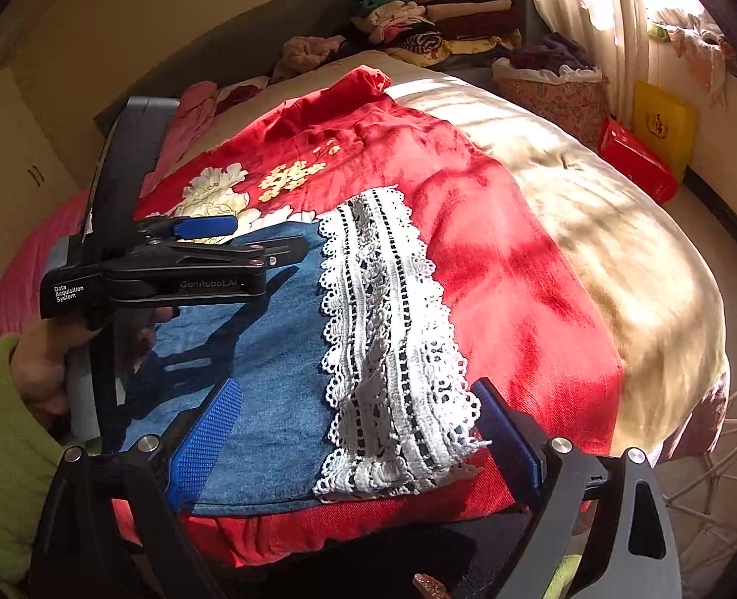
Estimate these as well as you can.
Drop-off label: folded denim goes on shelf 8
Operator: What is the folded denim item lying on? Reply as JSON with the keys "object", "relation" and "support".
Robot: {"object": "folded denim item", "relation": "on", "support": "red floral cloth"}
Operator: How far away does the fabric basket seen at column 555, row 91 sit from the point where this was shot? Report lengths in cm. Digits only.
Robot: 86.4
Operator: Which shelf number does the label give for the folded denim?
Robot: The label says the folded denim goes on shelf 8.
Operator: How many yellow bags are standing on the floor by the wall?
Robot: There is one yellow bag by the wall.
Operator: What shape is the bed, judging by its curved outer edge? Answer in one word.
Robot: Round
